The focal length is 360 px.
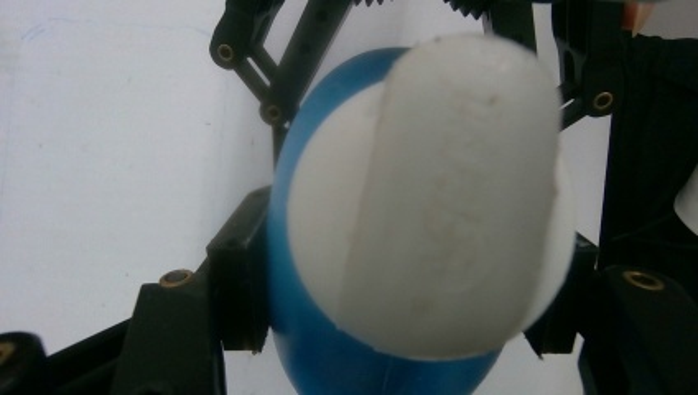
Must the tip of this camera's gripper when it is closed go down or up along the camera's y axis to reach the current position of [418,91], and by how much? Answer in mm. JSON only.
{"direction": "up", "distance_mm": 23}

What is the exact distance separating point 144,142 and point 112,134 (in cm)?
2.8

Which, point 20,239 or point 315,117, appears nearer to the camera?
point 315,117

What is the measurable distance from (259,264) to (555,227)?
0.194ft

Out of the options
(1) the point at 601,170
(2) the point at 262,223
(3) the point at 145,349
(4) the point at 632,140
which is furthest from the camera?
(4) the point at 632,140

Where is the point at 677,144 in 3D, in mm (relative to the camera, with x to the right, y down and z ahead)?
(332, -54, 359)

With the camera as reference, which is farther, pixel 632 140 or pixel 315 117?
pixel 632 140

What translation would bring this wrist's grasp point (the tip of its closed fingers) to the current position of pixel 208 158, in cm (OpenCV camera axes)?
(-12.3, -3.9, 17.3)

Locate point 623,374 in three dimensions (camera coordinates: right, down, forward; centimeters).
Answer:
(4.9, 3.2, 6.4)

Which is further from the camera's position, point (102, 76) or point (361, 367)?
point (102, 76)

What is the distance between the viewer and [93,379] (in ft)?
0.20

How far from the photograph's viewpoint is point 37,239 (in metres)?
0.29

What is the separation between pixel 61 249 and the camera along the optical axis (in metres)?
0.29

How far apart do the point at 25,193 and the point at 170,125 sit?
135mm

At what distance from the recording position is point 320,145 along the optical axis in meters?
0.06

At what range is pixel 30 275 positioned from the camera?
293 millimetres

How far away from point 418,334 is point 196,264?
0.26m

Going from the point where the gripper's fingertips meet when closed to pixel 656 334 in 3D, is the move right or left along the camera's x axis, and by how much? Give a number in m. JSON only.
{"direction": "right", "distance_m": 0.040}

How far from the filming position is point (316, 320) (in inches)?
2.88

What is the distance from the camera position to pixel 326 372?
0.08m

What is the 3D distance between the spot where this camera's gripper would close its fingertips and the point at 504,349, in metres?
0.23

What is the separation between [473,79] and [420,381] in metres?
0.06

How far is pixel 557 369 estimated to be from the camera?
0.27m

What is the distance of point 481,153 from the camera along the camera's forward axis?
0.05 metres

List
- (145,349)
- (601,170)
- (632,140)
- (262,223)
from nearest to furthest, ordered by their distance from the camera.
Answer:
1. (145,349)
2. (262,223)
3. (601,170)
4. (632,140)

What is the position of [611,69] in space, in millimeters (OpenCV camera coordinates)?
(71, -35, 96)

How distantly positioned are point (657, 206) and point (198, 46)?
0.47 meters
